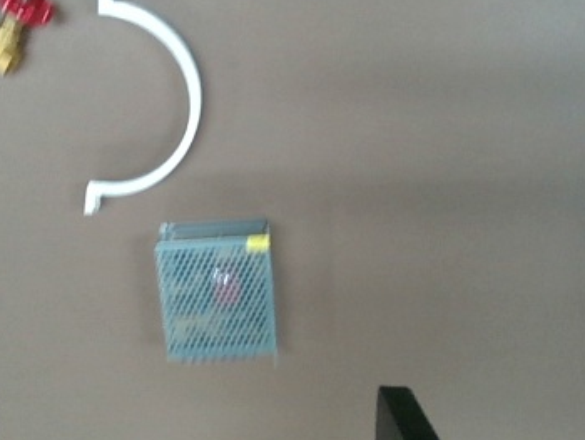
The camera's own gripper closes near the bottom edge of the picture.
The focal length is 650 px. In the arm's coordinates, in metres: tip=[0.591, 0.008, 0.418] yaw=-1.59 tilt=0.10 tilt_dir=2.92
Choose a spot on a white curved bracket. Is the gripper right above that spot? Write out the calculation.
White curved bracket: at (111, 9)
Going straight down, the gripper lands at: (223, 159)
Error right in the picture ≈ -0.090 m
Error up in the picture ≈ 0.130 m
Picture right, in the arm's axes = (cos(yaw), sin(yaw)) = (cos(-1.59), sin(-1.59)) = (-0.019, -1.000)
Picture up, in the arm's axes = (-sin(yaw), cos(yaw)) = (1.000, -0.019)
Move = error right * picture right + error up * picture up = -0.090 * (-0.019, -1.000) + 0.130 * (1.000, -0.019) = (0.132, 0.088) m
New position = tip + move = (0.591, 0.008) + (0.132, 0.088) = (0.723, 0.096) m
Distance to move = sqrt(0.132^2 + 0.088^2) = 0.159 m
Lined up (within 0.02 m)? 0.159 >= 0.02, so no
